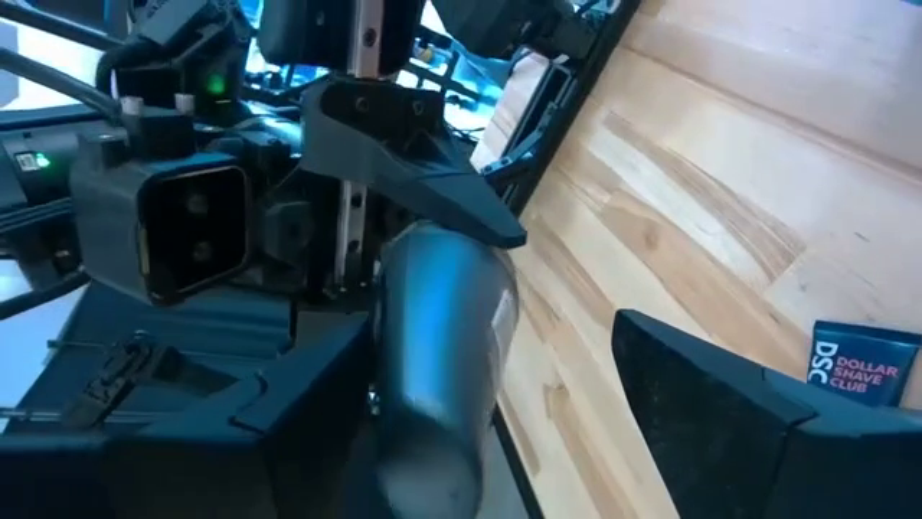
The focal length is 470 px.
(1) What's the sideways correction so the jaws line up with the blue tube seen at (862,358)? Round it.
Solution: It comes to 8 in to the right.
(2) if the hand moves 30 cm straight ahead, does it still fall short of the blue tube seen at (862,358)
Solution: Nope.
